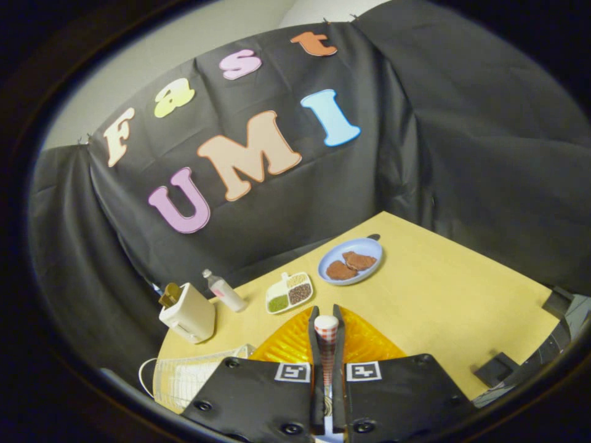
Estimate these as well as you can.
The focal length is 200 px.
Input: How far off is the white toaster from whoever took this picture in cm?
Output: 53.4 cm
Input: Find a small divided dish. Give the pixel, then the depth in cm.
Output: (289,293), 57.3 cm
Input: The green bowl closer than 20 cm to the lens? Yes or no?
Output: No green bowl in view, so I can't say.
